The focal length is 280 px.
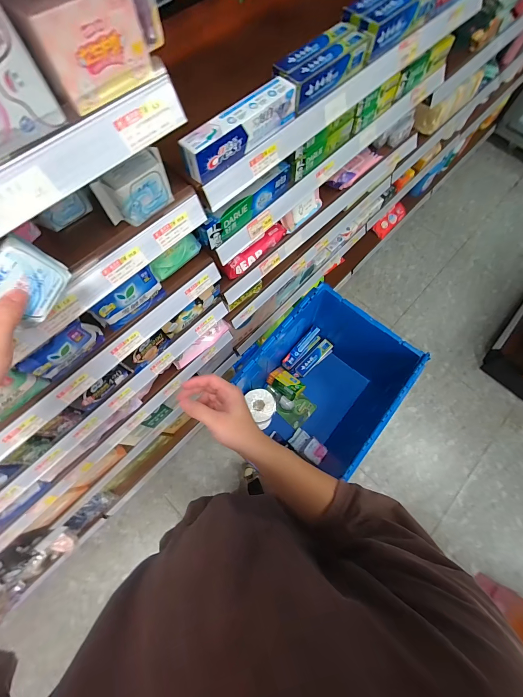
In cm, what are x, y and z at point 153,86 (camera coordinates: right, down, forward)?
(-11.2, -27.3, 29.5)

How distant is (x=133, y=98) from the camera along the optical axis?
0.952 ft

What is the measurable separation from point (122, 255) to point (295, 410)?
0.950 meters

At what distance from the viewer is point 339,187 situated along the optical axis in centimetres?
87.9

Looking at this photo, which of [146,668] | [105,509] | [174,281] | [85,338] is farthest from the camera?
[105,509]

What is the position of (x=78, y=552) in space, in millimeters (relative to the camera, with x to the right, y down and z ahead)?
(-946, 1052, 1463)

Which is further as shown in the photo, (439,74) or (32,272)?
(439,74)

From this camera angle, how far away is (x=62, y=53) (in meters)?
0.239

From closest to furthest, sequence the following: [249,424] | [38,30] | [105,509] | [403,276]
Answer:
[38,30]
[249,424]
[105,509]
[403,276]

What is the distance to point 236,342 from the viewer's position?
4.027 ft

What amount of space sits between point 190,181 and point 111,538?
176.9 cm

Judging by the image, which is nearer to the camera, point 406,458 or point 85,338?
point 85,338

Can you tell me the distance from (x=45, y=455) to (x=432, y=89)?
1.458 meters

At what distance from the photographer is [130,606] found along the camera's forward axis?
0.351 m

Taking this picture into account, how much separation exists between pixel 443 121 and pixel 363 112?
2.880 feet

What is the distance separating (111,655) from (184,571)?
104 mm

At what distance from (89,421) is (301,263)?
833mm

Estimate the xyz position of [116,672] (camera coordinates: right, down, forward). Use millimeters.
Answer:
(-129, 288, 252)

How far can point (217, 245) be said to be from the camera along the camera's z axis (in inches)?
23.21

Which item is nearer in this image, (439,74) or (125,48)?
(125,48)

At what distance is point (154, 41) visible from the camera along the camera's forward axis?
1.137 feet

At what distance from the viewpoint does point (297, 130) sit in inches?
20.30

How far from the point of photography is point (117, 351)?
0.561 metres
